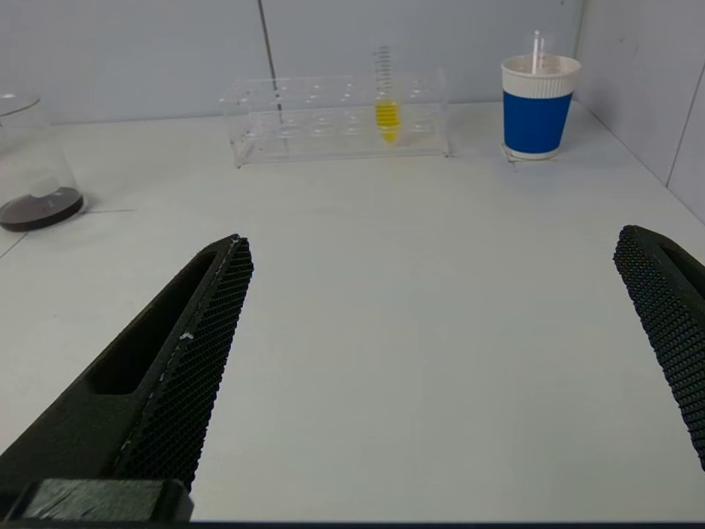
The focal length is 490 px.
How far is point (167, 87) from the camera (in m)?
0.657
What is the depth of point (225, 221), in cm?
44.1
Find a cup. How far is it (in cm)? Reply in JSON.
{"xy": [540, 78], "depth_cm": 45.5}
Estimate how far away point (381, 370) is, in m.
0.293
